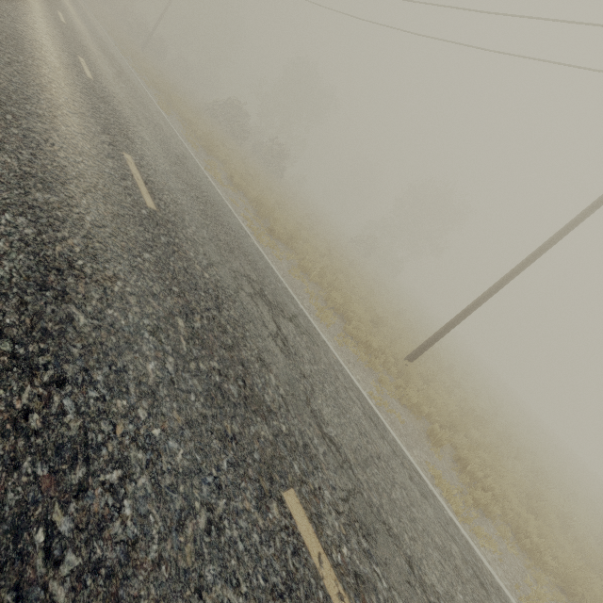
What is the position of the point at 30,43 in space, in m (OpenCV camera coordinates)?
(-7.02, -6.68, 7.81)

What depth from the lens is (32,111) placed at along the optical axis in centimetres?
520

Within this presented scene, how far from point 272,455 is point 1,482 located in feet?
7.00

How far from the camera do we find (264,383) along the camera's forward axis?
13.2ft

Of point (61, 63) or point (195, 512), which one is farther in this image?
point (61, 63)

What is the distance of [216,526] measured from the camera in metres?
2.31

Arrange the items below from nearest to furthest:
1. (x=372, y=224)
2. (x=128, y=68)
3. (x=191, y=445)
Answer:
(x=191, y=445) < (x=128, y=68) < (x=372, y=224)

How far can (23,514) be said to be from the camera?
1688mm

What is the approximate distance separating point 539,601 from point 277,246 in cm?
1073

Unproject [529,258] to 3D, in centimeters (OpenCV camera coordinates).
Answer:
(692, -130, 913)

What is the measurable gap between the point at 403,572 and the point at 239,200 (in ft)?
40.8

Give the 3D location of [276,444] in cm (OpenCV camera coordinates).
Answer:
(-28, 160, 337)

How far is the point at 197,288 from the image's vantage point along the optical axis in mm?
4621

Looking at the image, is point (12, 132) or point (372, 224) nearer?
point (12, 132)

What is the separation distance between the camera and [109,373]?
2.63m

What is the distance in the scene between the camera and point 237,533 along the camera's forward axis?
2.38m

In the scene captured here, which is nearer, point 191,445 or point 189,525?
point 189,525

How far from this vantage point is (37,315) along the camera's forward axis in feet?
8.50

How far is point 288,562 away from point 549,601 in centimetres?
679

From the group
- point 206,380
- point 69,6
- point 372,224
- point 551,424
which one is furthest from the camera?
point 551,424

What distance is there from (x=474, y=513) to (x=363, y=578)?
471 cm
